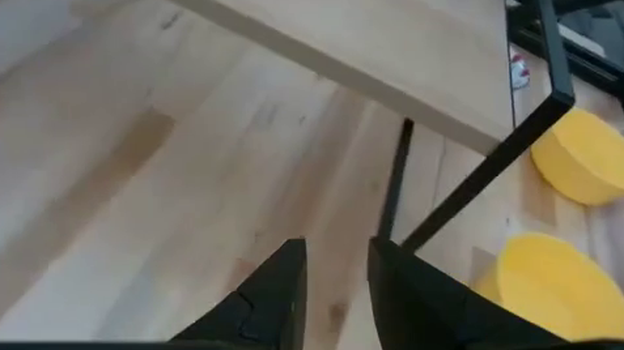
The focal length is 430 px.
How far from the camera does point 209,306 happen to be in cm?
25.2

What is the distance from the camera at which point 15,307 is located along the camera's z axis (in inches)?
8.49

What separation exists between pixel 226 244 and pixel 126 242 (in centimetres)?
6.3

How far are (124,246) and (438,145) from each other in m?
0.309

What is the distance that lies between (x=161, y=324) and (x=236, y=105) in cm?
20.1

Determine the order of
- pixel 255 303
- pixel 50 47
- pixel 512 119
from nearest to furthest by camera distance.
pixel 255 303 < pixel 512 119 < pixel 50 47

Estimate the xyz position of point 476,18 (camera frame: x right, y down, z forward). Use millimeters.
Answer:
(110, -104, 287)

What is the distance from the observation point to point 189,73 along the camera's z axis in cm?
37.7

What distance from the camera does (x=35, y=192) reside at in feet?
0.851

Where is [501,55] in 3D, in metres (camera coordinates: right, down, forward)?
(0.115, -0.072, 0.260)

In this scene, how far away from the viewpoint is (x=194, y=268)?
0.864 feet

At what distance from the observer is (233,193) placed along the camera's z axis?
310 mm

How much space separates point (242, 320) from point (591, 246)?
457 mm

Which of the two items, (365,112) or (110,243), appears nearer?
(110,243)

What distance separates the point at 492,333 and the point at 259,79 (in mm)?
370

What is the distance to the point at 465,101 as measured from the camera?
212 millimetres

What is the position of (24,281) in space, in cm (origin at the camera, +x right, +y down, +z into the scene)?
(-15.8, 5.8, 22.5)

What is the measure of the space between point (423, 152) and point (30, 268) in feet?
1.097

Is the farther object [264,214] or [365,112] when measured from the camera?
[365,112]

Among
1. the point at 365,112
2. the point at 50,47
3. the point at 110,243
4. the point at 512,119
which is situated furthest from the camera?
the point at 365,112

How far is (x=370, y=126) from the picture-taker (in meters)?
0.416

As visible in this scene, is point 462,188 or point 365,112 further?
point 365,112

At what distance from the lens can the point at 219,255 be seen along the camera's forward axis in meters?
0.275
